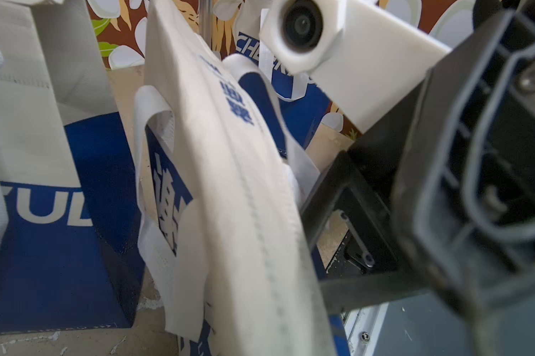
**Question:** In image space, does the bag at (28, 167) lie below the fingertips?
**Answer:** No

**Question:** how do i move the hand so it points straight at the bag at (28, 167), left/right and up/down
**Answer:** Left: 126 mm; up: 36 mm

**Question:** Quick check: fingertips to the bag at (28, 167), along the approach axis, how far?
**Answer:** Approx. 56 mm

